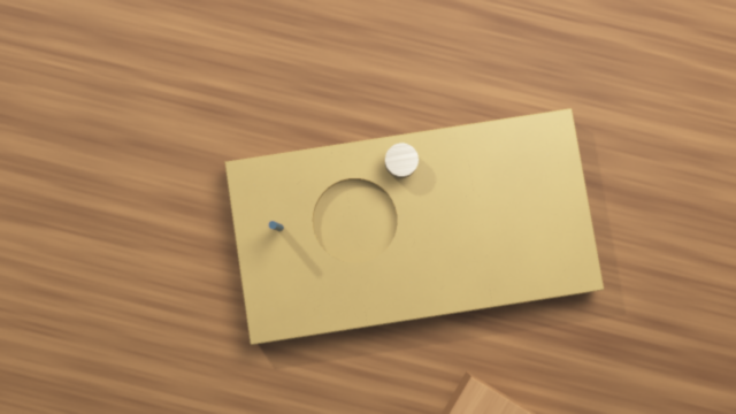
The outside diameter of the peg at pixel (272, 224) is 5 mm.
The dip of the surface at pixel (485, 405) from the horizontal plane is 0°.
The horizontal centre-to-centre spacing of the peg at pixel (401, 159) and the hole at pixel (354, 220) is 43 mm.
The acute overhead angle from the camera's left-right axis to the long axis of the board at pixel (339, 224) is 9°.
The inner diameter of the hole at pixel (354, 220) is 50 mm.
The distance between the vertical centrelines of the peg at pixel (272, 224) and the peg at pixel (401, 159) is 80 mm.
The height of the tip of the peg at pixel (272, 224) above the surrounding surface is 33 mm.
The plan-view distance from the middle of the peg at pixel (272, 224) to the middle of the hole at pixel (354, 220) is 44 mm.
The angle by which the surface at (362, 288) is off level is 0°.
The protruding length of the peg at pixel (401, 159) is 14 mm.
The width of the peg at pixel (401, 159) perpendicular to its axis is 19 mm.
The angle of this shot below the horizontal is 86°.
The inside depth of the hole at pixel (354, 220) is 7 mm.
